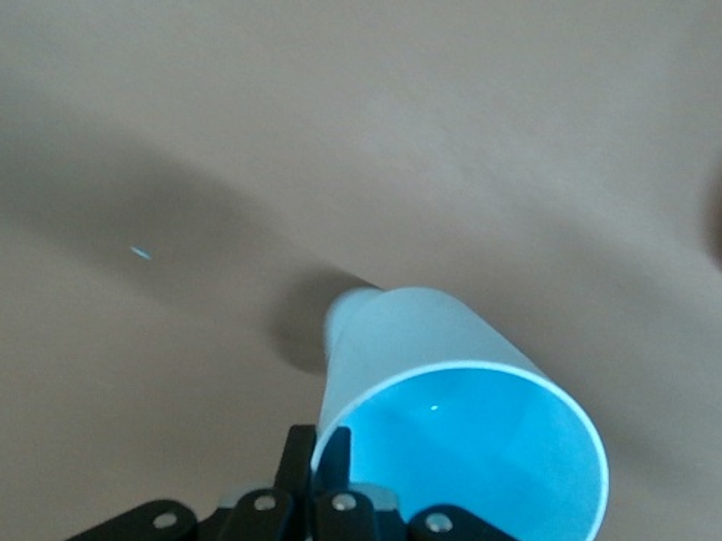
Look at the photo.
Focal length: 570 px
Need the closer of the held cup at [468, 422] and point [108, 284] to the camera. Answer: The held cup at [468, 422] is closest.
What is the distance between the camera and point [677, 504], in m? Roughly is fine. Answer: The camera is 0.52 m from point [677, 504].
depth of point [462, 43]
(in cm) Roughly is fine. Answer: I'd estimate 36 cm.
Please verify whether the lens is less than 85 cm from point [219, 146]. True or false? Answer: true
